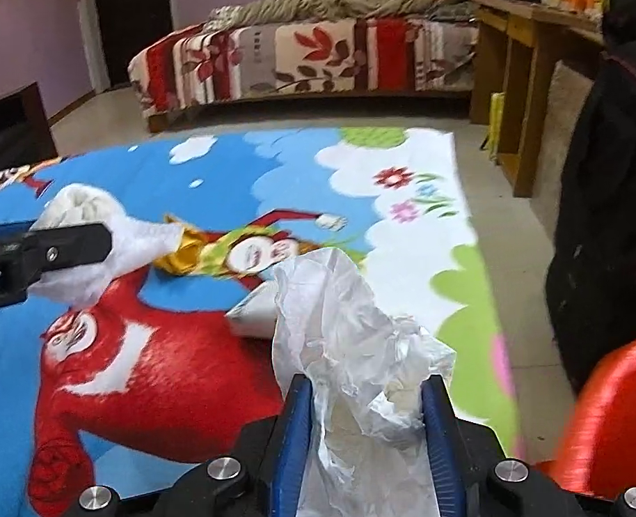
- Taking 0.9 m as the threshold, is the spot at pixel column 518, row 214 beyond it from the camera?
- Yes
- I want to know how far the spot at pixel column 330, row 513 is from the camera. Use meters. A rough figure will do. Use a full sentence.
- The z-distance from the camera to the spot at pixel column 330, row 513 is 0.10 m.
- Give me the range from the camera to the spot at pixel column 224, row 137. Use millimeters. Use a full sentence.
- The range from the camera to the spot at pixel column 224, row 137 is 535 mm.
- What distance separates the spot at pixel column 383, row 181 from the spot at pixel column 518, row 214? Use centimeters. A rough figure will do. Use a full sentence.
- The actual distance between the spot at pixel column 383, row 181 and the spot at pixel column 518, row 214 is close to 121 cm.
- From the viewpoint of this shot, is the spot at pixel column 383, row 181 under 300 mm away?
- No
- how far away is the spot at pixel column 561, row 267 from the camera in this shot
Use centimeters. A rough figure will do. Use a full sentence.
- From the lens, the spot at pixel column 561, row 267 is about 92 cm away.
